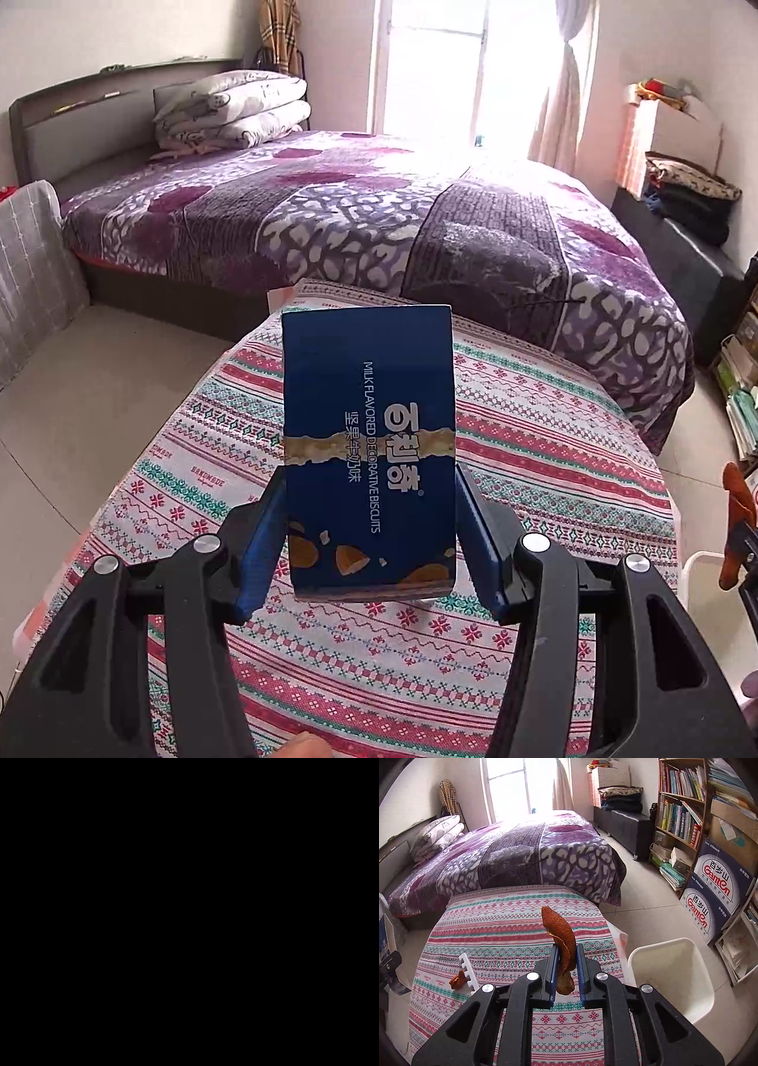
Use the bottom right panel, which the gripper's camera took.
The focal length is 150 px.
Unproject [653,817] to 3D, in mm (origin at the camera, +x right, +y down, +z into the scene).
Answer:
(667, -745, 820)

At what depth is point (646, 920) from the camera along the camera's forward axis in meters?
0.68

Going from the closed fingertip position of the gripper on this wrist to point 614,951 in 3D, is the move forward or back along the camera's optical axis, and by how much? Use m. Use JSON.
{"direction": "forward", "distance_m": 0.162}

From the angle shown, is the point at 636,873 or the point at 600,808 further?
the point at 600,808

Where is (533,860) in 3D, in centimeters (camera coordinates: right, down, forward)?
(-12.6, -18.6, 48.6)

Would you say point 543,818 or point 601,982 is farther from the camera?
point 543,818

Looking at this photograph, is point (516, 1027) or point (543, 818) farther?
point (543, 818)

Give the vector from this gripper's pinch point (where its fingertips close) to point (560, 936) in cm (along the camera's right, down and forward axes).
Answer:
(-0.7, -1.8, -1.6)

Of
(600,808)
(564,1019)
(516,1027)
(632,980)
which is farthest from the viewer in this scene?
(600,808)

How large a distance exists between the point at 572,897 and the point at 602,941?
178 millimetres

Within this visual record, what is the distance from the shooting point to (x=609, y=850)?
505 millimetres

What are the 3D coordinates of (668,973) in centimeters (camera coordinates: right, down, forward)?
(32.2, 19.4, 36.1)

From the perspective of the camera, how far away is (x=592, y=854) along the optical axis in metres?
0.49

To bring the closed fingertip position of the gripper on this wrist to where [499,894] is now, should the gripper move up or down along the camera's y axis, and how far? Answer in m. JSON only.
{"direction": "up", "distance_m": 0.099}

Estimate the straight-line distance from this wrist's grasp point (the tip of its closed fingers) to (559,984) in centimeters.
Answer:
3.3

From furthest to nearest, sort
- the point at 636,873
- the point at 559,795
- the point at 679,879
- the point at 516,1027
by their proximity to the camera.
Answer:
1. the point at 559,795
2. the point at 636,873
3. the point at 679,879
4. the point at 516,1027

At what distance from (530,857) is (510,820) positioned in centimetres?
125.6

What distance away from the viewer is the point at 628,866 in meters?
1.06

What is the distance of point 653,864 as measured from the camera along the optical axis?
108.5 cm

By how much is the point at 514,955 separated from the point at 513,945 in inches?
1.02

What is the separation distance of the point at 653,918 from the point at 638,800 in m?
1.51

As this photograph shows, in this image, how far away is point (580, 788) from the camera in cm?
165.4

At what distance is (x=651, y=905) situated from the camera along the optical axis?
74.8cm

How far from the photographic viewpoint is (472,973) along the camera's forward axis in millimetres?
253

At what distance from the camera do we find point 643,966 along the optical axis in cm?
33.2

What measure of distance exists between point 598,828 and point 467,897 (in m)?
2.08

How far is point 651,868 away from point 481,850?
121.2 centimetres
